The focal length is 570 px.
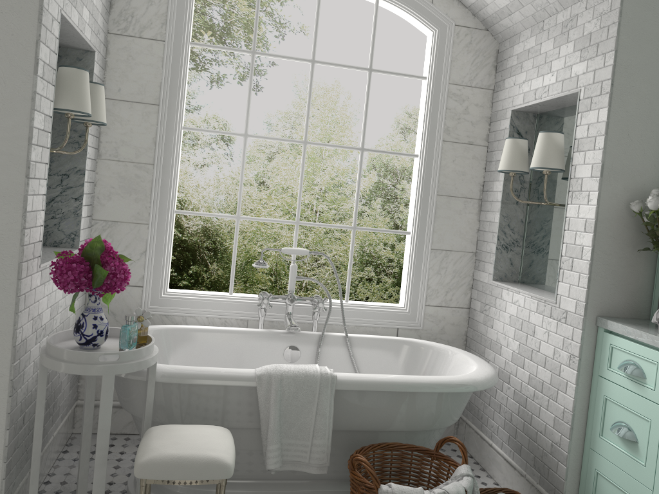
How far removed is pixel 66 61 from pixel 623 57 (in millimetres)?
2847

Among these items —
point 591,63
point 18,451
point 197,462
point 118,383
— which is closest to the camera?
point 197,462

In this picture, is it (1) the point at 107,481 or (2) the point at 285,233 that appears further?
(2) the point at 285,233

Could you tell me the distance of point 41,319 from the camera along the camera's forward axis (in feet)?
8.43

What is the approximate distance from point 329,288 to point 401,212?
166 centimetres

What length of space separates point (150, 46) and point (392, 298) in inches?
257

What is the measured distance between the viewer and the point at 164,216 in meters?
3.50

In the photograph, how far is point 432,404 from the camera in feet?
9.19

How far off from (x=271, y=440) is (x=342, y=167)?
22.0 ft

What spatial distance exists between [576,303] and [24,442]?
2623mm

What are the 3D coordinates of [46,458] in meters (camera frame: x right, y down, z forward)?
(-1.45, 1.21, 2.92)

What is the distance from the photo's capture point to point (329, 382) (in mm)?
2587

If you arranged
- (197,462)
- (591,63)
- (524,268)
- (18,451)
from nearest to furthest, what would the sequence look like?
1. (197,462)
2. (18,451)
3. (591,63)
4. (524,268)

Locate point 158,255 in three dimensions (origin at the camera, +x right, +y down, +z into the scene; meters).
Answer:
(-1.05, 0.20, 3.51)

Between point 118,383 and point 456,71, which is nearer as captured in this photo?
point 118,383

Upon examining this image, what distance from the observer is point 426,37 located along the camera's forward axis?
356 inches

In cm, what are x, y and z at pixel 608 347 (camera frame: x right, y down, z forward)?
(130, 58, 265)

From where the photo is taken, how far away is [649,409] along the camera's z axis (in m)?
2.38

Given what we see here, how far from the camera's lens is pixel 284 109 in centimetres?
868

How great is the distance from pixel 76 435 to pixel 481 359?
2453 millimetres

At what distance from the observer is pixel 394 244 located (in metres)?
9.13

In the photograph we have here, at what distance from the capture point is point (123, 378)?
2618 mm

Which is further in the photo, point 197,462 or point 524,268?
point 524,268
